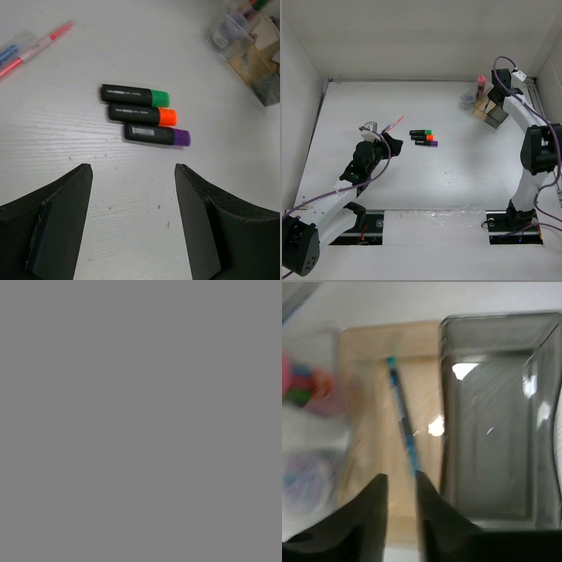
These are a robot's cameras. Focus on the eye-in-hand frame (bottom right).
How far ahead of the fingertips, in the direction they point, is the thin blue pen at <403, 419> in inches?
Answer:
4.6 inches
